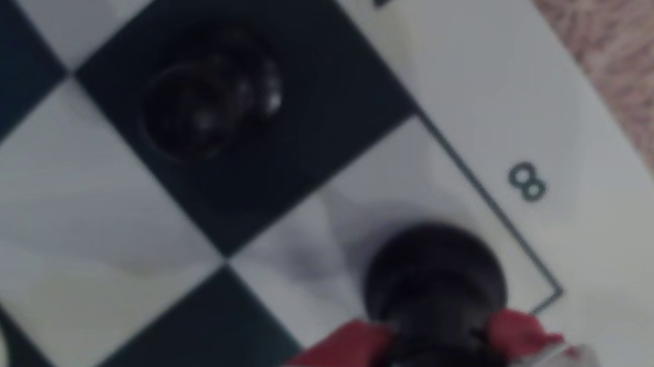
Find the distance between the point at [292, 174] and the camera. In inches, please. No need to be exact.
5 inches
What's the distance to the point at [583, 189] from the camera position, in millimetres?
123 millimetres
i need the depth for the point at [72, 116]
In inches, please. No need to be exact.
5 inches
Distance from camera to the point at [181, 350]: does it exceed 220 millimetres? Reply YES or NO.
NO
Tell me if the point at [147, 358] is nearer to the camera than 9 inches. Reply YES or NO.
YES
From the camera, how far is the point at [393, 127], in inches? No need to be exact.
5 inches
